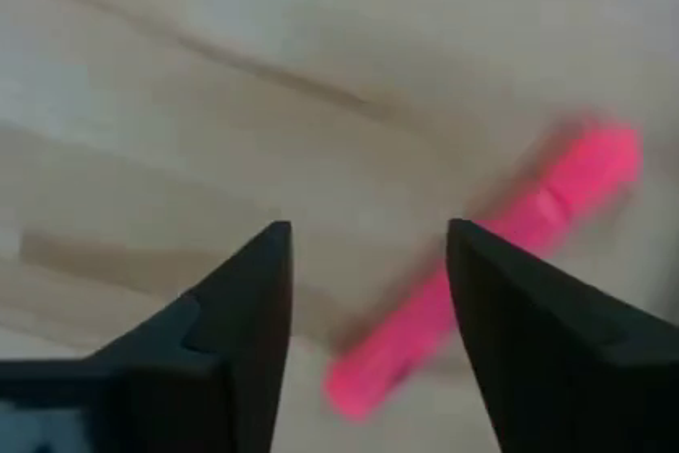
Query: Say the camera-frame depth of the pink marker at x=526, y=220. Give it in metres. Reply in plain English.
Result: Depth: 0.153 metres.
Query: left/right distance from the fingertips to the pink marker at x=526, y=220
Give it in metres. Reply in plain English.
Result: Best guess: 0.046 metres right.
